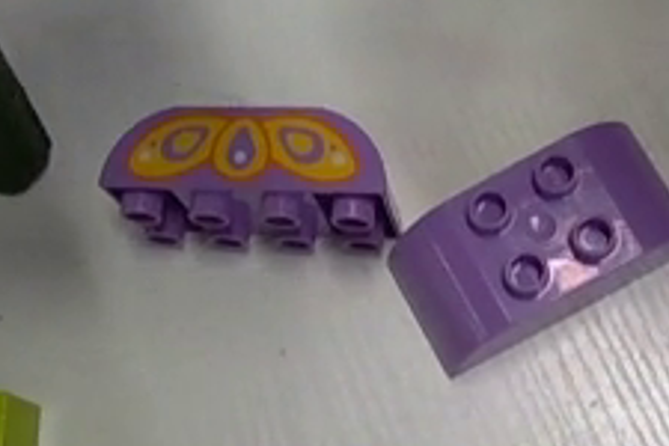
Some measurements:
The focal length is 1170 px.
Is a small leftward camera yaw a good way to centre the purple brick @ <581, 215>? no
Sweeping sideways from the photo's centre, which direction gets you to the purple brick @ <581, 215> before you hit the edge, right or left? right
